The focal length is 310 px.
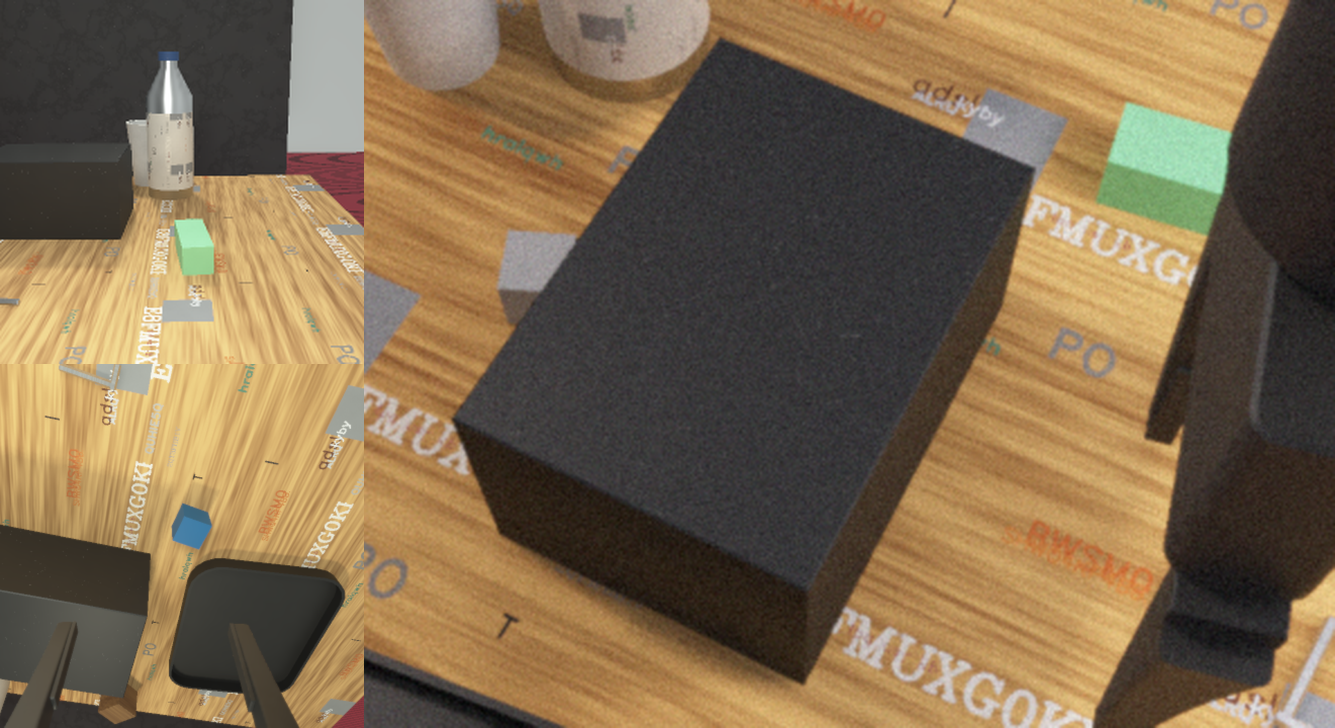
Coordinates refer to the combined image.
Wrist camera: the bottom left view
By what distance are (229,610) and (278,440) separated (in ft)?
0.656

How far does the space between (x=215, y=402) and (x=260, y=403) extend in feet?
0.117

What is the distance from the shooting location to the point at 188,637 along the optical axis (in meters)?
0.404

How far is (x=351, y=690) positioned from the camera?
1.592 ft

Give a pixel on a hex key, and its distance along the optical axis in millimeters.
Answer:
[93,377], 235 millimeters

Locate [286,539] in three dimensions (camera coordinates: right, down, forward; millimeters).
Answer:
(105, -7, 333)

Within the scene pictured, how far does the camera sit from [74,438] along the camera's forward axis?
262 mm

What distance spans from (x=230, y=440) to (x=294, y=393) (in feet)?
0.190

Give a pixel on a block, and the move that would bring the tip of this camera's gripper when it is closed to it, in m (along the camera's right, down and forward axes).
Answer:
(191, 526), offset (0.021, -0.055, 0.145)

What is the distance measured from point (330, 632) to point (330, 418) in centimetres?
26.5

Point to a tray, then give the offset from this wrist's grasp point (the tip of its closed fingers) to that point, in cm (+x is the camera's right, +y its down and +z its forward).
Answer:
[256,602], offset (9.9, 3.0, 23.5)

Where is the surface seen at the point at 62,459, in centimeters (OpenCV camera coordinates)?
(-10.8, -7.9, 27.1)

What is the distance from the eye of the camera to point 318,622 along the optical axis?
398 mm

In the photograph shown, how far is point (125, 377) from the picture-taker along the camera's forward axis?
24.1 cm

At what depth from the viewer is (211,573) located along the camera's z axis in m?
0.349

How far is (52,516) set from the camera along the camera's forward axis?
30.1 centimetres

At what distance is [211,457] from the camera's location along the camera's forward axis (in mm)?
281

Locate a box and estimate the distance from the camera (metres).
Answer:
(37, 593), 0.241 metres
